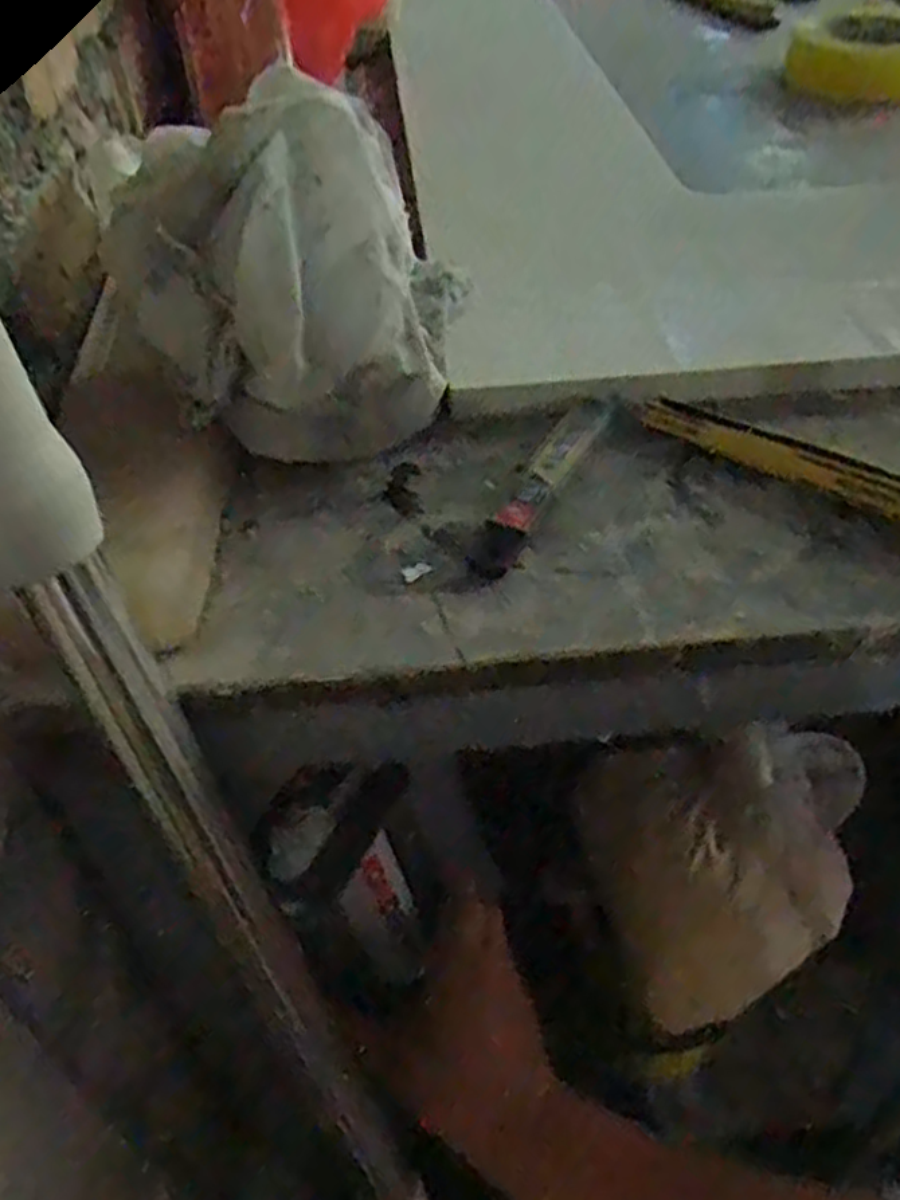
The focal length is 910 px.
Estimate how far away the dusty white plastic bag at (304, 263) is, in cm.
32.8
